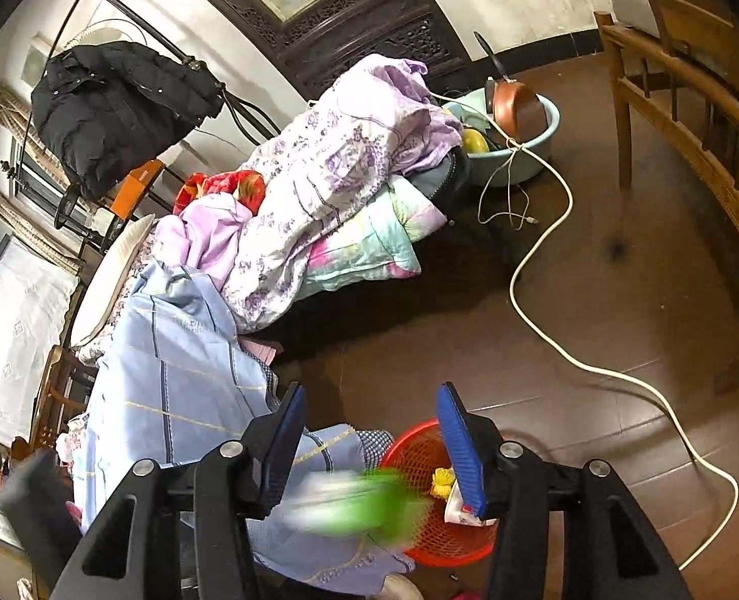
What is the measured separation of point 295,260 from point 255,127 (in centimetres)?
90.7

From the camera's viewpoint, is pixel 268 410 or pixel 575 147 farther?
pixel 575 147

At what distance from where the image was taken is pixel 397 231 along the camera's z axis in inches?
18.15

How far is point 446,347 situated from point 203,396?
1.563 feet

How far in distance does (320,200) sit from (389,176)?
0.365ft

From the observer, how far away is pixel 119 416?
0.816ft

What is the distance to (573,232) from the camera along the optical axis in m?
0.577

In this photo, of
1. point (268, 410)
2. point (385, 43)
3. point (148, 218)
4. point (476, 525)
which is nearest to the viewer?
point (476, 525)

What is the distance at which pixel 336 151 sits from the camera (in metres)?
0.410

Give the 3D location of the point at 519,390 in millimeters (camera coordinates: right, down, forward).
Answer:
(274, 165, 509)

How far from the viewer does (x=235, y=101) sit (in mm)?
975

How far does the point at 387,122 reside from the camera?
0.372m

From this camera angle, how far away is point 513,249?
2.139 ft

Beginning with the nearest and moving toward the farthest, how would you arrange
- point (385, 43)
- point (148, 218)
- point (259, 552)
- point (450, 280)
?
point (259, 552), point (450, 280), point (385, 43), point (148, 218)

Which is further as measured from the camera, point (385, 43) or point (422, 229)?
point (385, 43)

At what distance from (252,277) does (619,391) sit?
0.700m

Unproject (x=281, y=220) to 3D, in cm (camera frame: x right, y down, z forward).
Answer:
(-14.6, -13.3, 49.7)

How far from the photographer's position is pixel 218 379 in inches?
18.98

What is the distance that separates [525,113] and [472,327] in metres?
0.536

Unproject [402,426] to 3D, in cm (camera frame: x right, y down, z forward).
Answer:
(6.9, 26.2, 60.9)

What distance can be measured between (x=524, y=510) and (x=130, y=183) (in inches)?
69.20

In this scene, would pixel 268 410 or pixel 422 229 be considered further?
pixel 268 410

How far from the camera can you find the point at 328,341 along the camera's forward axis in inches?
33.48
